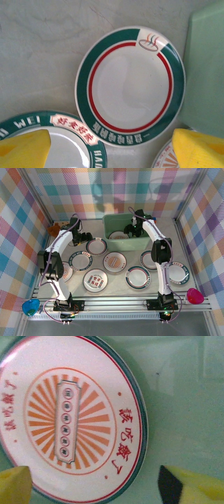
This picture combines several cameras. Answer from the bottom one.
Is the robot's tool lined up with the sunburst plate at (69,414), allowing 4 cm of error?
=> yes
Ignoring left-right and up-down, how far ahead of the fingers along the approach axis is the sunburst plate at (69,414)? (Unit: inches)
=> 3.0
